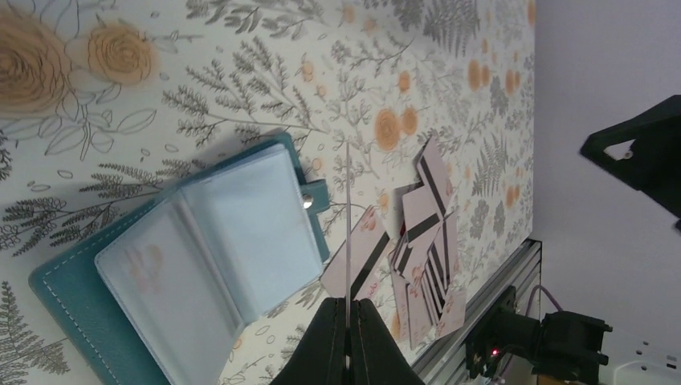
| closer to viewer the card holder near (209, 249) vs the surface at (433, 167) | The card holder near (209, 249). |
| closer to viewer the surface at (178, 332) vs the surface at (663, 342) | The surface at (178, 332). |
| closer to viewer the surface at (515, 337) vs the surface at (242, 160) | The surface at (242, 160). |
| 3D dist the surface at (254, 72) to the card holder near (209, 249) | 111 mm. |
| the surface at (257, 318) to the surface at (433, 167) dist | 255 mm. |
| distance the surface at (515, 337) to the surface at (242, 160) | 516 mm. |
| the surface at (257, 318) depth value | 219 mm. |
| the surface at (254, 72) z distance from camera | 218 mm. |
